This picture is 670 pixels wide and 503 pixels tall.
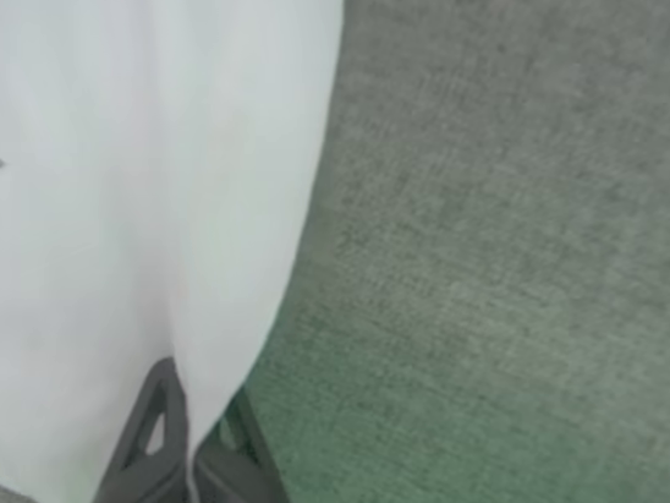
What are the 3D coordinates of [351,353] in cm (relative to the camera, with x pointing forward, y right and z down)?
(11.1, 0.3, 1.8)

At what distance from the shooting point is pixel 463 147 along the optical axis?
0.112 m

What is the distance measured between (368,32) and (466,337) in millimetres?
55

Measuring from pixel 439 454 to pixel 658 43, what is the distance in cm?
7.7

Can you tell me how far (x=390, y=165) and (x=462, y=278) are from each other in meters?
0.023

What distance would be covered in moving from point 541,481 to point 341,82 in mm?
76

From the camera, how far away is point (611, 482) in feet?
0.367

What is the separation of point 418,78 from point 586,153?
3.0 centimetres

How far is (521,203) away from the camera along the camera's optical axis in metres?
0.112

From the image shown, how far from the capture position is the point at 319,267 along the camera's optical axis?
4.36 inches

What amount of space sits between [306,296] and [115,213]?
0.037 metres

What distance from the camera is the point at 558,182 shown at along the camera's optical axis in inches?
4.43

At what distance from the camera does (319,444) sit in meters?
0.111

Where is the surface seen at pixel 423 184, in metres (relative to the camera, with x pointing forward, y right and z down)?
(0.112, 0.015, -0.011)

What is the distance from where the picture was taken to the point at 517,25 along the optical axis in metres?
0.112

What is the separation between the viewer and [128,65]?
10.0 centimetres

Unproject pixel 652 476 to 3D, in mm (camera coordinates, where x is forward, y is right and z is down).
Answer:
(112, 51, 37)

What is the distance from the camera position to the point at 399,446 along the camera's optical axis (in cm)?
11.1
